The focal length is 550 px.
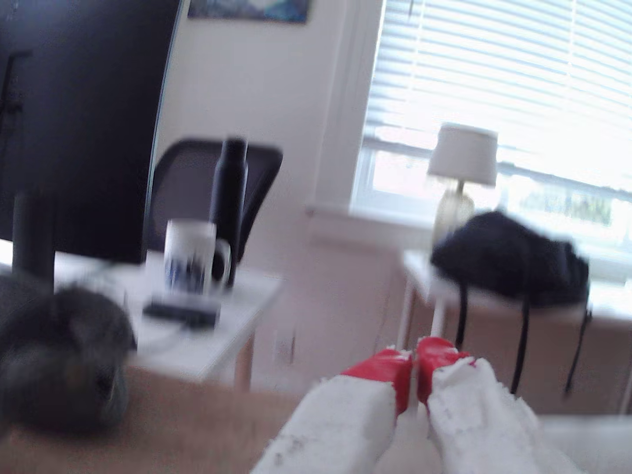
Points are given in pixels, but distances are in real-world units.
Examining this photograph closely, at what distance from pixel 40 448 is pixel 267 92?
1.753 m

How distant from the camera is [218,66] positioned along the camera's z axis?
76.53 inches

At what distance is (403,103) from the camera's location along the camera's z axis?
6.525 ft

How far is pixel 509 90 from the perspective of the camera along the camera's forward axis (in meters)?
1.957

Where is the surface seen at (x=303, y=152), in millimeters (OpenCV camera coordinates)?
(-49, -313, 1990)

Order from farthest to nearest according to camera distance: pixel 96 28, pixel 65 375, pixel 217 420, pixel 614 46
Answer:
pixel 614 46 > pixel 96 28 > pixel 217 420 > pixel 65 375

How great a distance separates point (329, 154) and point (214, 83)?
0.524 meters

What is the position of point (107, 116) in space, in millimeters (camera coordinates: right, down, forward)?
(-298, -170, 688)

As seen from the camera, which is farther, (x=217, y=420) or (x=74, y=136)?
(x=74, y=136)

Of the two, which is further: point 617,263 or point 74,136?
point 617,263

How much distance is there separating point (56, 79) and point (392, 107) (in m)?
1.504

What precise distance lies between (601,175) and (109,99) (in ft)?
6.510

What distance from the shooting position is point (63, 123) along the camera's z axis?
0.684 meters

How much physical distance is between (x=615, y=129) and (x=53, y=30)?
6.946 feet

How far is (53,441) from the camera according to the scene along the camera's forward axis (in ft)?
1.216

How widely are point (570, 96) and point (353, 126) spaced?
0.905m

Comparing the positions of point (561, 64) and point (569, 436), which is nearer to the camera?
point (569, 436)

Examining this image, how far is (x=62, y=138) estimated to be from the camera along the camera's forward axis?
0.688 metres

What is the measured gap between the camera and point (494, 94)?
1965mm

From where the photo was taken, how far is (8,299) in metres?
0.528

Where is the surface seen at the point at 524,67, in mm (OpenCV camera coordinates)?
(812, -685, 1935)

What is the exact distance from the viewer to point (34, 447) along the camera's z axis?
35.0cm

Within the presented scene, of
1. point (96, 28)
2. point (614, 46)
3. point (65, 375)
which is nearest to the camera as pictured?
point (65, 375)
